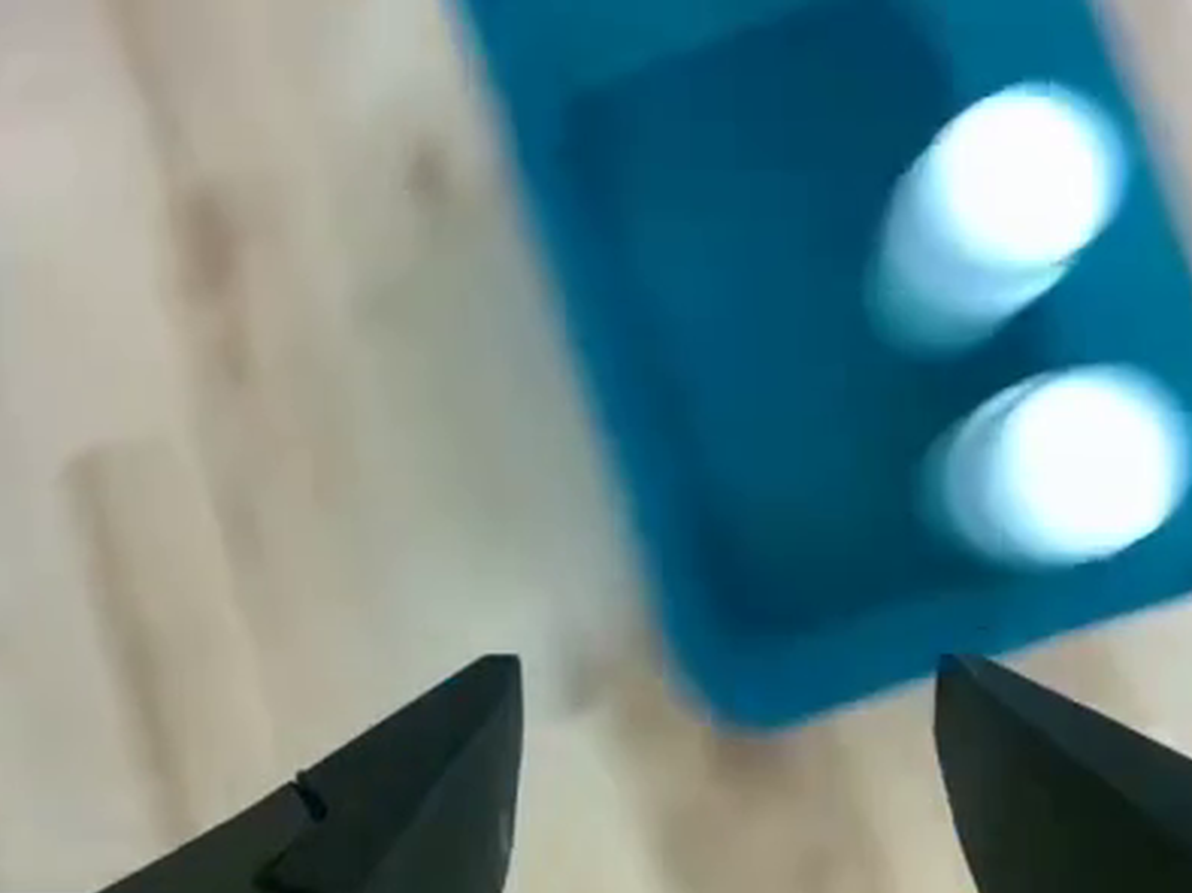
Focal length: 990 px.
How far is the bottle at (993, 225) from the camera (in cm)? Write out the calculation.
Real size ≈ 3.7 cm
Edge pixels: (923, 155), (1052, 284)
Apparent size = √((1052 − 923)² + (284 − 155)²) = 182 px
Distance = focal length × real size ÷ apparent size = 990 × 3.7 ÷ 182 = 20.1 cm
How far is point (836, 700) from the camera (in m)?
0.240
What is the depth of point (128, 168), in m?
0.283
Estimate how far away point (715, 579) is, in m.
0.265
